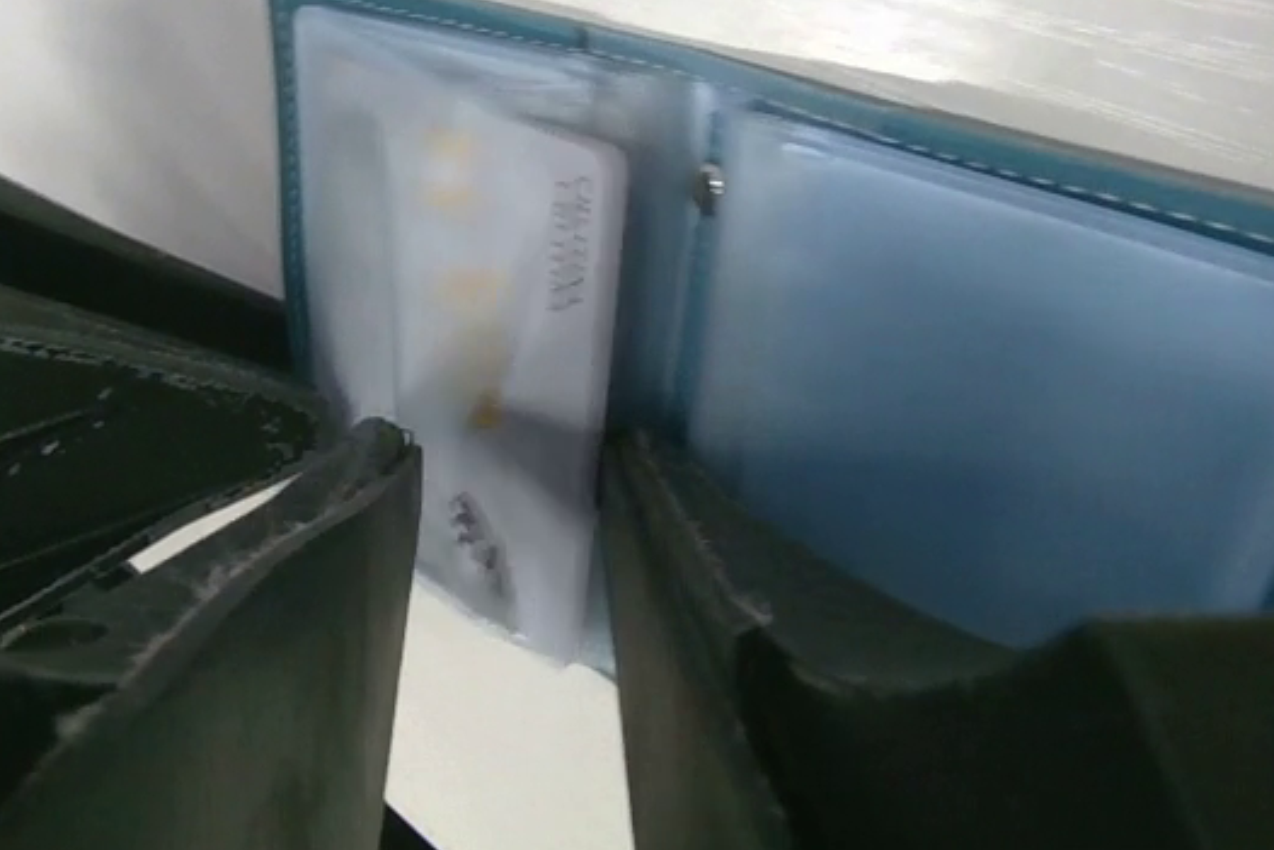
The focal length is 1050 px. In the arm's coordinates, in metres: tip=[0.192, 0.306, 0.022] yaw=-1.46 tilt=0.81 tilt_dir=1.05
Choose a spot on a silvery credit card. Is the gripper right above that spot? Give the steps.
Silvery credit card: pixel (509, 187)
Where the gripper would land: (529, 438)
Gap right in the picture ≈ -0.004 m
Gap up in the picture ≈ 0.038 m
Picture right, in the arm's axes = (cos(yaw), sin(yaw)) = (cos(-1.46), sin(-1.46)) = (0.111, -0.994)
Picture up, in the arm's axes = (-sin(yaw), cos(yaw)) = (0.994, 0.111)
Move = gap right × picture right + gap up × picture up = -0.004 × (0.111, -0.994) + 0.038 × (0.994, 0.111) = (0.037, 0.008) m
New position = tip + move = (0.192, 0.306) + (0.037, 0.008) = (0.229, 0.314) m
Length of the move = √(0.037² + 0.008²) = 0.038 m
Lined up (within 0.02 m)? 0.038 ≥ 0.02, so no
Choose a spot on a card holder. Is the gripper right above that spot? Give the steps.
Card holder: pixel (1088, 381)
Where the gripper would land: (529, 438)
Gap right in the picture ≈ 0.068 m
Gap up in the picture ≈ 0.032 m
Picture right, in the arm's axes = (cos(yaw), sin(yaw)) = (cos(-1.46), sin(-1.46)) = (0.111, -0.994)
Picture up, in the arm's axes = (-sin(yaw), cos(yaw)) = (0.994, 0.111)
Move = gap right × picture right + gap up × picture up = 0.068 × (0.111, -0.994) + 0.032 × (0.994, 0.111) = (0.039, -0.064) m
New position = tip + move = (0.192, 0.306) + (0.039, -0.064) = (0.231, 0.242) m
Length of the move = √(0.039² + (-0.064)²) = 0.075 m
Lined up (within 0.02 m)? 0.075 ≥ 0.02, so no
